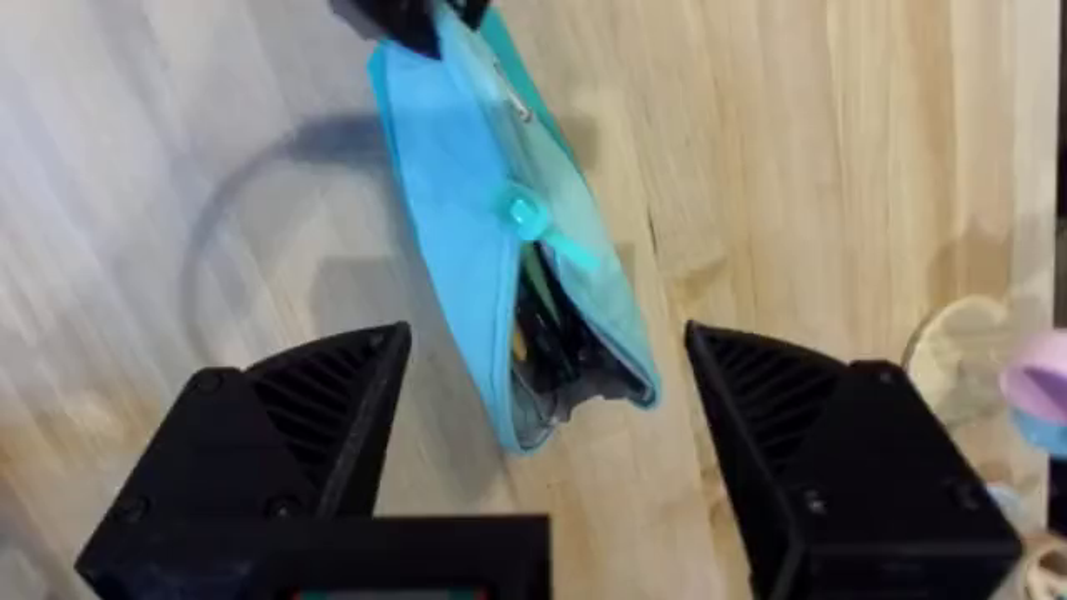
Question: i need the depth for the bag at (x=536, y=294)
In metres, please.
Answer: 0.336

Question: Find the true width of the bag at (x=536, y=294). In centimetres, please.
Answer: 9.1

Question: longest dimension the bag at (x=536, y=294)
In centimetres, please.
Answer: 19.6

